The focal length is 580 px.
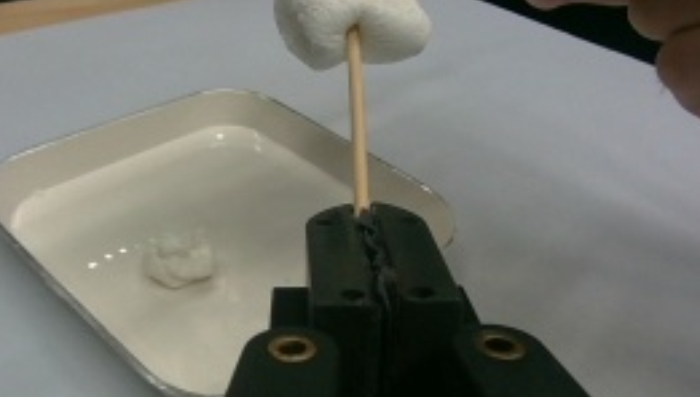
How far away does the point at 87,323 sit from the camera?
0.177 m

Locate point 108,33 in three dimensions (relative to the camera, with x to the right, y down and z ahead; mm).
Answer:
(-157, -107, 375)

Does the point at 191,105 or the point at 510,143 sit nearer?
the point at 191,105

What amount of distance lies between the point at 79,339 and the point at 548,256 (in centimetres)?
20.3

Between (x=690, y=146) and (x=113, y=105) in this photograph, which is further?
(x=690, y=146)

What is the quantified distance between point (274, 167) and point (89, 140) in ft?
0.282

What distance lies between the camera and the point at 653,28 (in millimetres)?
175

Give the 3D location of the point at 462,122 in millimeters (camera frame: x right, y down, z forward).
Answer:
(68, -46, 366)

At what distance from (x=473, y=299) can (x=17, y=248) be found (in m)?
0.174

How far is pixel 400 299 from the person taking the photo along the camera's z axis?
0.250 ft

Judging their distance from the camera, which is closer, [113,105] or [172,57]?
[113,105]

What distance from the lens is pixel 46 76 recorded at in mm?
320

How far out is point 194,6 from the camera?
438mm

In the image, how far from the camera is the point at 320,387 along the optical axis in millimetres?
63

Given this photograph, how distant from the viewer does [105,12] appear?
1.434 feet

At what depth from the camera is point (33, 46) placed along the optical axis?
1.130ft

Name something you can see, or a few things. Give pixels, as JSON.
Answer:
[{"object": "upright wooden skewer", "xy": [355, 116]}]

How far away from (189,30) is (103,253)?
0.229 meters
